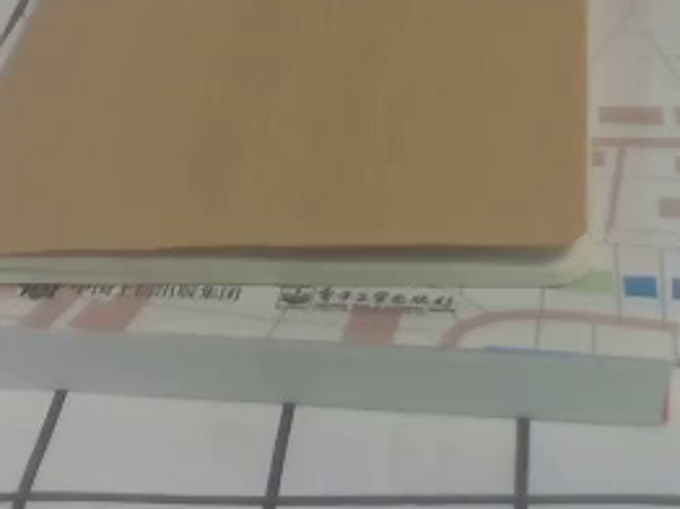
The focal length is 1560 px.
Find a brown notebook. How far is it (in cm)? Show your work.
Location: (299, 55)
Endpoints: (19, 40), (585, 40)
Span in the image = 585 - 19 = 566 px
Real span ≈ 14.0 cm
Depth = focal length · real span / span in the image = 1560 · 14.0 / 566 = 38.6 cm
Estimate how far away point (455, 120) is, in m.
0.35
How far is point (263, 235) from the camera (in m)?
0.32
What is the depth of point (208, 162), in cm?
34.2
